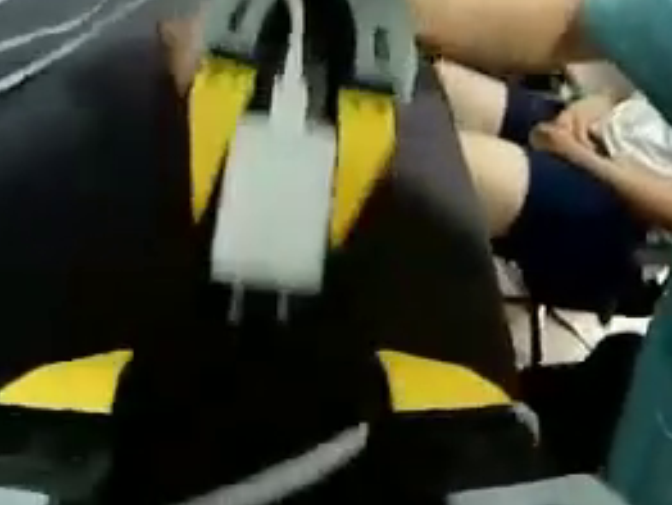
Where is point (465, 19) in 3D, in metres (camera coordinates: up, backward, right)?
(0.178, -0.394, 0.108)

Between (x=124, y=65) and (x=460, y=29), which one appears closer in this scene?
(x=124, y=65)

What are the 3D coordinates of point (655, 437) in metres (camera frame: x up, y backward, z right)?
(-0.149, -0.335, 0.236)

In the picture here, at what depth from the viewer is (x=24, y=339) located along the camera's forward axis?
0.17 meters

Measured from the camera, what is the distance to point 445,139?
0.39 m

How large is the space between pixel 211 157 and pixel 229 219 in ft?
0.11

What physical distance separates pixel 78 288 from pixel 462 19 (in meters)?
0.35

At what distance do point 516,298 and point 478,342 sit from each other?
1202mm

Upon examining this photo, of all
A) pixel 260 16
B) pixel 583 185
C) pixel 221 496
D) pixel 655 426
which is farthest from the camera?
pixel 583 185

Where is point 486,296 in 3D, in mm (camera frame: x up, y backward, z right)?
(-25, -278, 78)

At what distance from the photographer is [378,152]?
184 millimetres

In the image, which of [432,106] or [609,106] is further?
[609,106]

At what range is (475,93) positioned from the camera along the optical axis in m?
1.04

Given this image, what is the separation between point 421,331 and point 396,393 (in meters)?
0.14

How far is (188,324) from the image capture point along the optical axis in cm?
20.0

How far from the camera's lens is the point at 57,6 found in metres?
0.32

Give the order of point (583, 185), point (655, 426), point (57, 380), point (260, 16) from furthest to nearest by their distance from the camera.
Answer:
1. point (583, 185)
2. point (655, 426)
3. point (260, 16)
4. point (57, 380)

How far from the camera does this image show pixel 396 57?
21.0 centimetres

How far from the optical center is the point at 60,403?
84mm

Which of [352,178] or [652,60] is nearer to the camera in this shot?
[352,178]

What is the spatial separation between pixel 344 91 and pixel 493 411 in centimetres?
13.7

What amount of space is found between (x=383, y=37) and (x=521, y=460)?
18.5cm

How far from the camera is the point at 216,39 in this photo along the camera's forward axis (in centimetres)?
19.3
